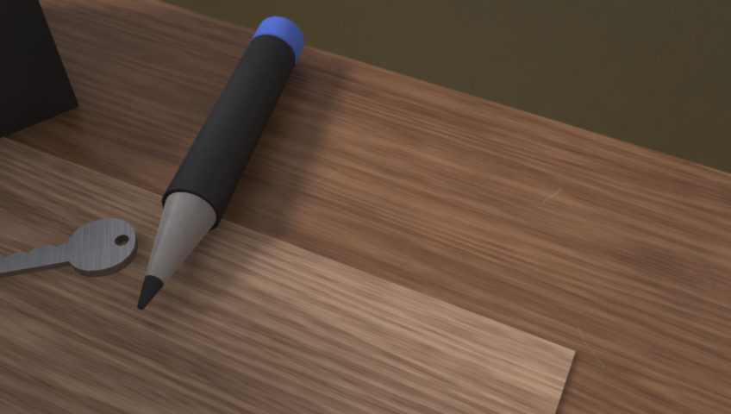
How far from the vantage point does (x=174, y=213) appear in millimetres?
198

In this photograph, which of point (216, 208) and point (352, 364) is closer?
point (352, 364)

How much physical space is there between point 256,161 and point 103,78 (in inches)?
2.90

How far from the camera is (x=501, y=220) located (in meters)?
0.22

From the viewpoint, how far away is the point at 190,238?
198 mm

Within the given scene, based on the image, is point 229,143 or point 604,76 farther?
point 604,76

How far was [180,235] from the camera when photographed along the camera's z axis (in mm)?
196

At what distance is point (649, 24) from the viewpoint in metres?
1.39

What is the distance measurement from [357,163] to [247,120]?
0.04 metres

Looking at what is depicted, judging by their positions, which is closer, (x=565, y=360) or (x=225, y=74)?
(x=565, y=360)

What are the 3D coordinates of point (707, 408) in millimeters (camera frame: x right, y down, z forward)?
(81, 48, 175)

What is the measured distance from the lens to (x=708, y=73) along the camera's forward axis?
1290 mm

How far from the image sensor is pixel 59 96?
0.801 ft

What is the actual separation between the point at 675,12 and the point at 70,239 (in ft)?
4.73

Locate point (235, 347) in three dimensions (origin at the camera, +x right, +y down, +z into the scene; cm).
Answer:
(-3.3, 3.6, 18.7)

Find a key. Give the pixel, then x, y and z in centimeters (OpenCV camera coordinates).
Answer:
(80, 252), at (-7.9, 1.3, 20.5)

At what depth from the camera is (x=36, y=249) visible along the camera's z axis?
0.21m

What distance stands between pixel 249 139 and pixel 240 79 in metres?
0.02
